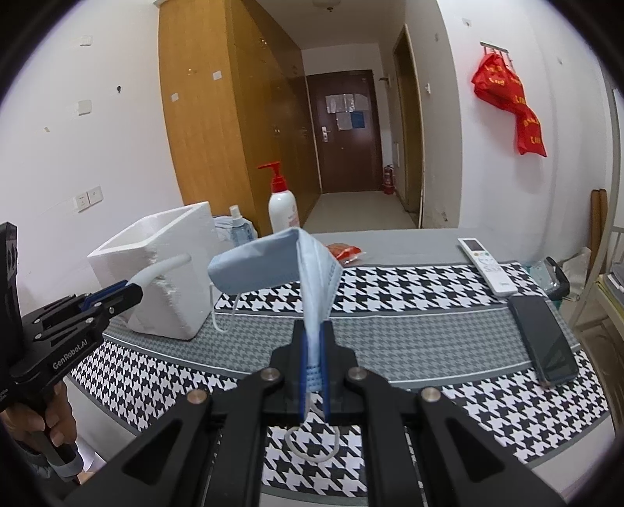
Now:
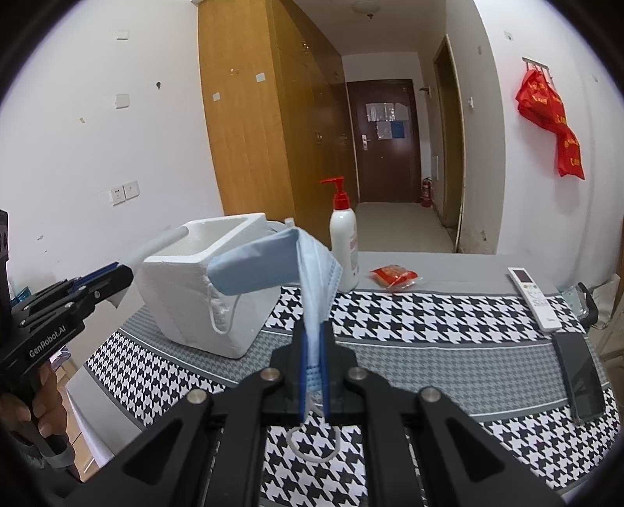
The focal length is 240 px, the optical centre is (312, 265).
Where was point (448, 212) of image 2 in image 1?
[410, 197]
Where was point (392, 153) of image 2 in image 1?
[353, 143]
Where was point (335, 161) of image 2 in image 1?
[295, 153]
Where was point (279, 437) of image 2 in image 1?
hidden
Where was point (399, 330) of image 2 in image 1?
[340, 302]
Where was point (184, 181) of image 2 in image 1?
[145, 183]
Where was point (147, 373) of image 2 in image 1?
[112, 363]
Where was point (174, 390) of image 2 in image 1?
[135, 374]
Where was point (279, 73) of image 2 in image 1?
[236, 70]
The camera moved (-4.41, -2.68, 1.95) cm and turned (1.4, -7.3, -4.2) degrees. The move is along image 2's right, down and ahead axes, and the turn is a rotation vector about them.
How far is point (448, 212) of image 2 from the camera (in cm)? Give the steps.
In image 1: (410, 197)
Lens distortion: too large to triangulate
Depth by eye ≈ 244.5 cm
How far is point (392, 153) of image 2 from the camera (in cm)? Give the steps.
In image 1: (353, 143)
Lens distortion: too large to triangulate
Depth by eye ≈ 329.2 cm
